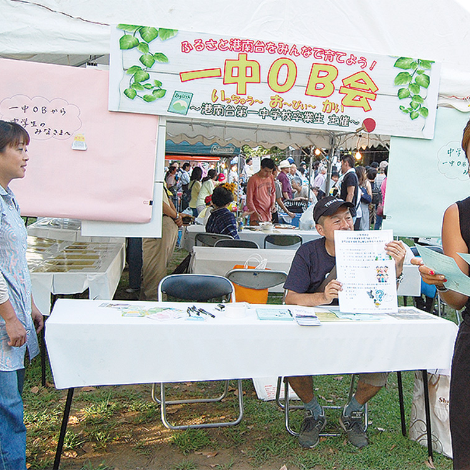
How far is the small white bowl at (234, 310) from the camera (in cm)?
295.7
